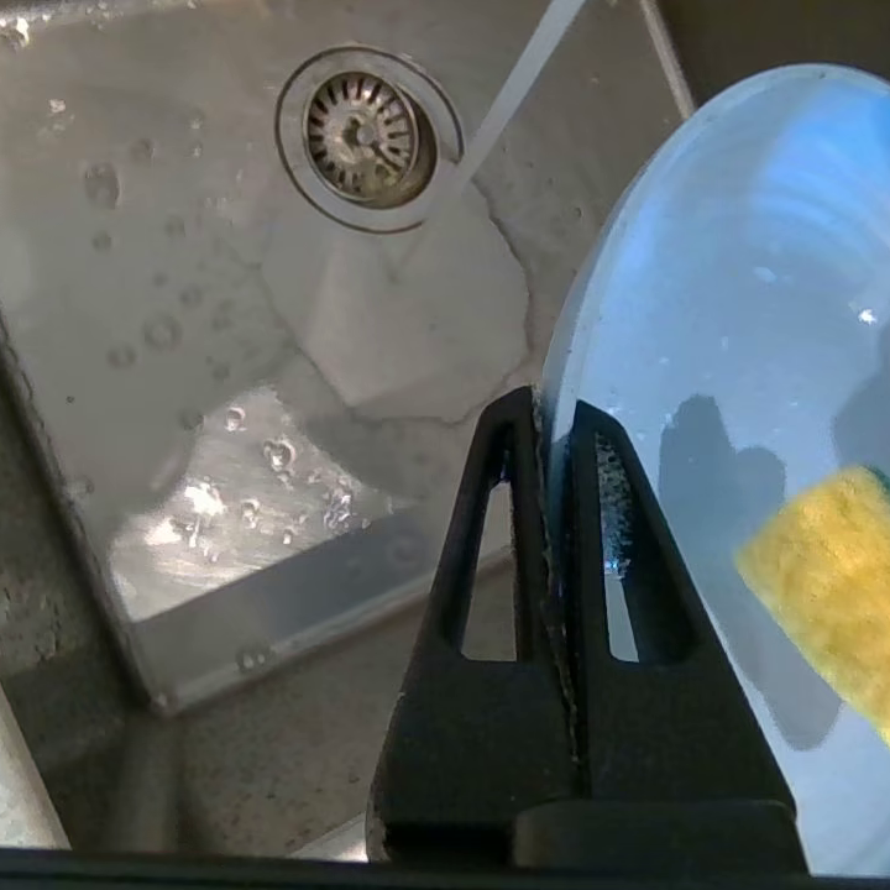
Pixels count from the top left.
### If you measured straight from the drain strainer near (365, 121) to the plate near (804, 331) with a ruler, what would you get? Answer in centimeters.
36.9 cm.

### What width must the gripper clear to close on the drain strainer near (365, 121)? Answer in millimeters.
101 mm.

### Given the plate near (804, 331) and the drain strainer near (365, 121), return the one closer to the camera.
The plate.

